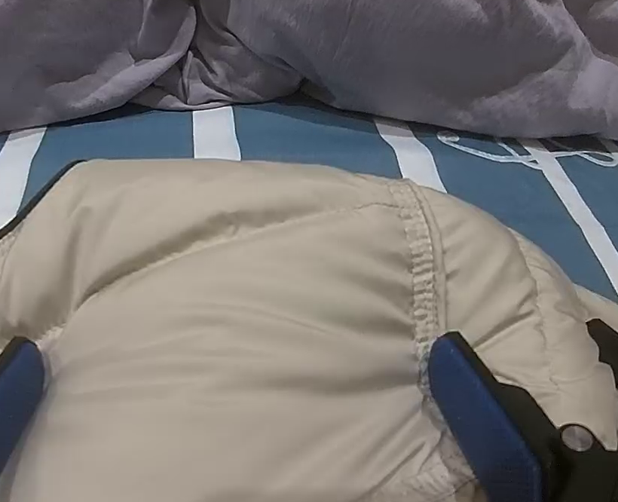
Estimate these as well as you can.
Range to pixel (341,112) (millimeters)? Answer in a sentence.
Looking through the camera, pixel (341,112) is about 328mm away.
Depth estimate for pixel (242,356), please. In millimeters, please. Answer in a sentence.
Looking through the camera, pixel (242,356) is about 103mm away.
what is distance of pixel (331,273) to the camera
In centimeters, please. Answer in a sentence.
Pixel (331,273) appears at a camera distance of 11.5cm.
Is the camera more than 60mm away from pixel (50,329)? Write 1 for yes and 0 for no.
1
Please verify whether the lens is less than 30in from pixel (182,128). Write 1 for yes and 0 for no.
1
